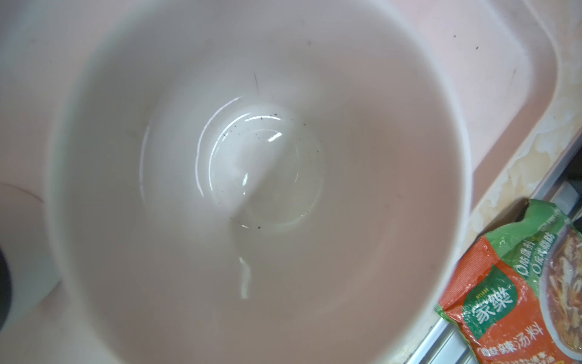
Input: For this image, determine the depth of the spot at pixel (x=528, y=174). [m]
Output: 0.156
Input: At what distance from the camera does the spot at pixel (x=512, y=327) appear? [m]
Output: 0.146
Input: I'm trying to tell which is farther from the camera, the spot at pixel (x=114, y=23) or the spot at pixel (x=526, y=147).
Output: spot at pixel (x=526, y=147)
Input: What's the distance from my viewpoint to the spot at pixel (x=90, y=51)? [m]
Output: 0.107
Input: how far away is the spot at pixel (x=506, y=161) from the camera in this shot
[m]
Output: 0.138
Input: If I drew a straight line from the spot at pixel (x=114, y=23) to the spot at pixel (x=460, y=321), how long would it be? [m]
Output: 0.283
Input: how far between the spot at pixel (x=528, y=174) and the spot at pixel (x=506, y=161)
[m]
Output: 0.040
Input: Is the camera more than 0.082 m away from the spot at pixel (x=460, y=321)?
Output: Yes
